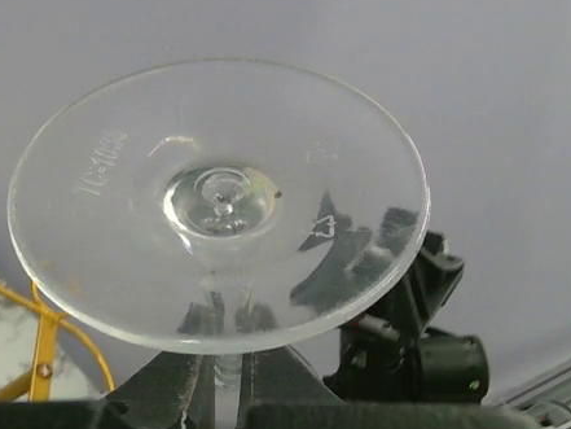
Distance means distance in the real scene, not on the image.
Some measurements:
Work out how far the spot at (337,165) is from the spot at (55,152). Answer in a sentence. -> It's about 6.4 centimeters.
what depth is the spot at (308,16) at
Answer in a sentence. -> I'd say 67.6 centimeters.
What depth would a depth sensor at the camera report for the spot at (78,382)? Tell me briefly. -> Maybe 75.5 centimeters.
Find the depth of the spot at (570,118). Answer in a sentence. -> I'd say 68.6 centimeters.
What distance is the spot at (55,152) from the camera at? Tell me briefly. -> Around 11.2 centimeters.
Is the spot at (264,360) set back farther from the camera than the spot at (337,165)? -> No
Range to the spot at (180,220)? Tell me briefly. -> About 11.0 centimeters.
